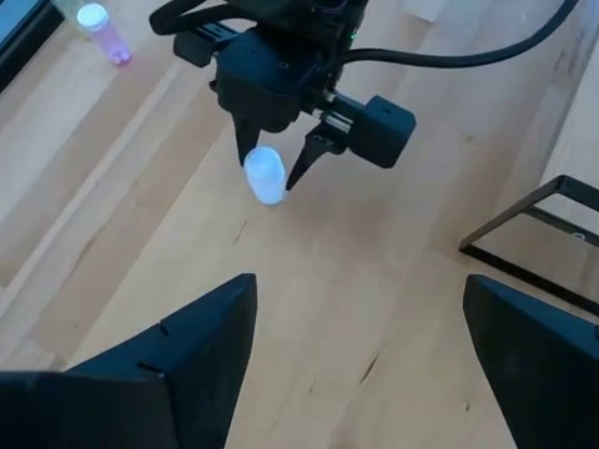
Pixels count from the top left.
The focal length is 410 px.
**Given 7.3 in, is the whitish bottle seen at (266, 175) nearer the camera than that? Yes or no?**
No.

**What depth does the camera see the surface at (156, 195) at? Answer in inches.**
16.3 in.

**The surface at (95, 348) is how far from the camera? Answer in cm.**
37.2 cm.

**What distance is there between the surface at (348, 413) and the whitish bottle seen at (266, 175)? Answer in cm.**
21.7 cm.

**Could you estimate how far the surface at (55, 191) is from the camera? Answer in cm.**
42.1 cm.

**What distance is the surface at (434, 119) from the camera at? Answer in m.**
0.419 m.

